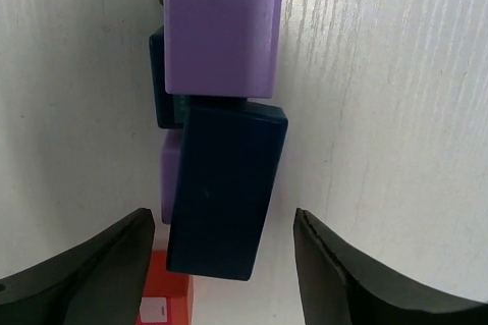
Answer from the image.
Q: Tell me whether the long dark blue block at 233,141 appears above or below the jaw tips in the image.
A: above
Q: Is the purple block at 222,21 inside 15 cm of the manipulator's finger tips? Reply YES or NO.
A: YES
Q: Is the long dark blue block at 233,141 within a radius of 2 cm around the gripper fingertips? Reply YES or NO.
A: NO
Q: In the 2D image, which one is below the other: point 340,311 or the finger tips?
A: point 340,311
